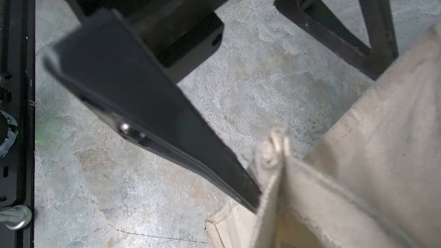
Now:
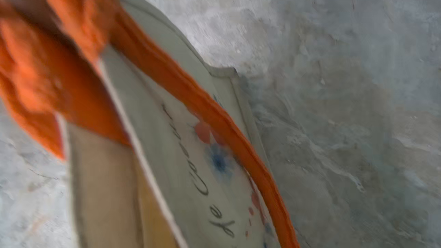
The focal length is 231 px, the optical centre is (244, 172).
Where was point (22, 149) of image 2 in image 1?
[103, 205]
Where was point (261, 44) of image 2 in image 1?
[322, 101]
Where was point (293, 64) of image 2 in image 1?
hidden
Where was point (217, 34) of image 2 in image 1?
[281, 95]
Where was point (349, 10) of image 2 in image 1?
hidden
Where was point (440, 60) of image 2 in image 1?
out of view
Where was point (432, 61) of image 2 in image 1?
out of view
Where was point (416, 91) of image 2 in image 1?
out of view
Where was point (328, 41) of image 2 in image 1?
hidden
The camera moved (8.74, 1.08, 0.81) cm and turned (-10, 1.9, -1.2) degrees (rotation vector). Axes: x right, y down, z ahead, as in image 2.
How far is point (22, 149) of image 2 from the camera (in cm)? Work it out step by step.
In image 1: (103, 205)
Lens distortion: small
Corrected for the turn = (103, 205) rotated by (10, -1.9, 1.2) degrees = (93, 162)
Parallax in x = 93 - 22 = 71 px
Pixels from centre = 93 - 244 = -151 px
Depth = (focal length * move right - pixels from centre * move ahead) / parallax = (231 * 8.74 - (-151) * 0.81) / 71 = (2018.94 - (-122.31)) / 71 = 2141.25 / 71 = 30.2 cm
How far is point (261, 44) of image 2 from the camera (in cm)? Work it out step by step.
In image 1: (322, 101)
Lens distortion: small, but non-square pixels can throw off triangulation
Depth by eye ≈ 32.6 cm
